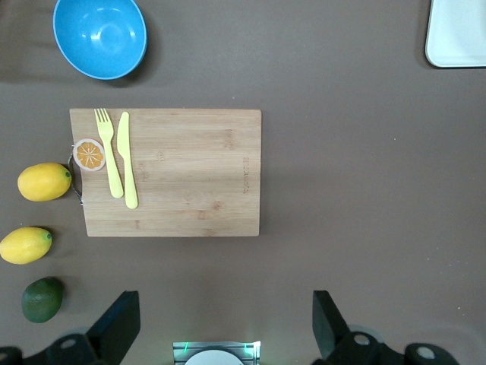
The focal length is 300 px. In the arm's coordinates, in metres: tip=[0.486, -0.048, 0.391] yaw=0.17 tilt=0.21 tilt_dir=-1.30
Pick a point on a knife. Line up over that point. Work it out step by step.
Knife: at (124, 128)
Where the gripper would land: (234, 158)
Error right in the picture ~ -0.190 m
Error up in the picture ~ 0.058 m
Picture right, in the arm's axes = (cos(yaw), sin(yaw)) = (cos(0.17), sin(0.17)) = (0.986, 0.169)
Picture up, in the arm's axes = (-sin(yaw), cos(yaw)) = (-0.169, 0.986)
Move = error right * picture right + error up * picture up = -0.190 * (0.986, 0.169) + 0.058 * (-0.169, 0.986) = (-0.197, 0.025) m
New position = tip + move = (0.486, -0.048) + (-0.197, 0.025) = (0.289, -0.023) m
Distance to move = sqrt((-0.197)**2 + 0.025**2) = 0.199 m
Lined up before moving (within 0.02 m)? 0.199 >= 0.02, so no
